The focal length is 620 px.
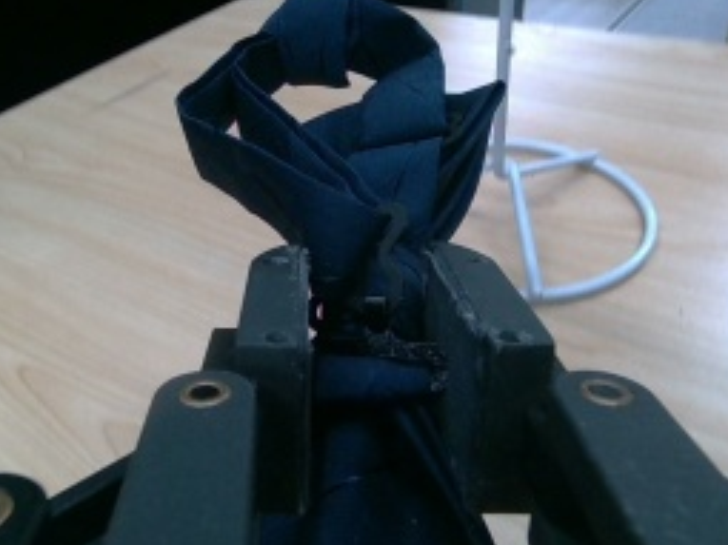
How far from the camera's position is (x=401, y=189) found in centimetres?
11.1

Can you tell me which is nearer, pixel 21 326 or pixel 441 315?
pixel 441 315

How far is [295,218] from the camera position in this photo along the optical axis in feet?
0.362

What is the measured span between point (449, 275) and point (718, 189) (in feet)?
0.948

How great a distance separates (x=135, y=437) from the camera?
0.232 m

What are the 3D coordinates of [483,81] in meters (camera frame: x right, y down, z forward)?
(0.085, -0.136, 0.447)

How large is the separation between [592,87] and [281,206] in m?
0.372

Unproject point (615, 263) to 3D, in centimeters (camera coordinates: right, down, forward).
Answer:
(11.3, -0.4, 28.9)

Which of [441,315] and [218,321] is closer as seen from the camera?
[441,315]

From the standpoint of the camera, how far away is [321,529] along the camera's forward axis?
85mm

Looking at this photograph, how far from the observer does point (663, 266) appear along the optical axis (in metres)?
0.287

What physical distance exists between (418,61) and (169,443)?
3.83 inches

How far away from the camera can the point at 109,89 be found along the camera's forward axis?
0.493 metres

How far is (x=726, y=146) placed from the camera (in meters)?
0.358

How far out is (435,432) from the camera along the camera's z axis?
3.68 inches

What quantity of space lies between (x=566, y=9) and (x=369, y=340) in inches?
103.85

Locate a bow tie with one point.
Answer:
[344,138]

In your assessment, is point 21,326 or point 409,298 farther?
point 21,326
